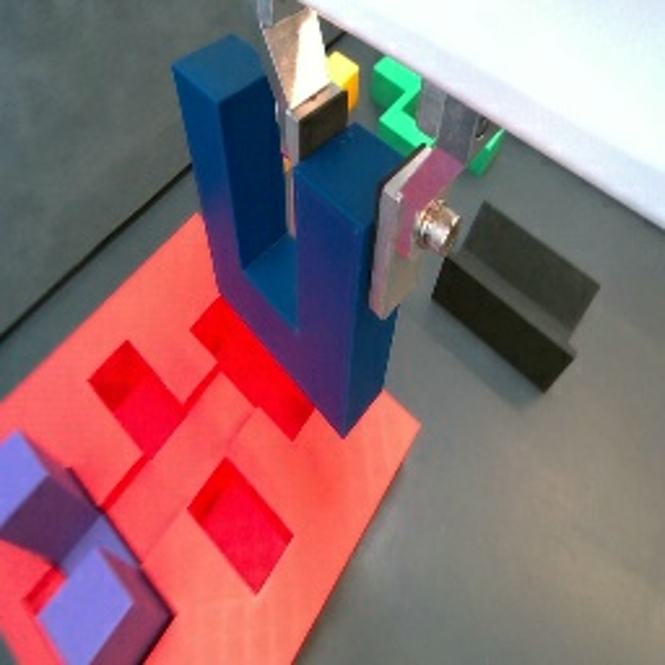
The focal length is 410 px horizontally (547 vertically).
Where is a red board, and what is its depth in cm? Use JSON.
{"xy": [151, 403], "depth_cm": 32.5}
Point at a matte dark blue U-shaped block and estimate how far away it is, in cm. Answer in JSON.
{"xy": [305, 297], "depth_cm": 16.6}
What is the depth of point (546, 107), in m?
0.065
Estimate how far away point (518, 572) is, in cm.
29.6
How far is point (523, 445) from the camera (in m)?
0.337
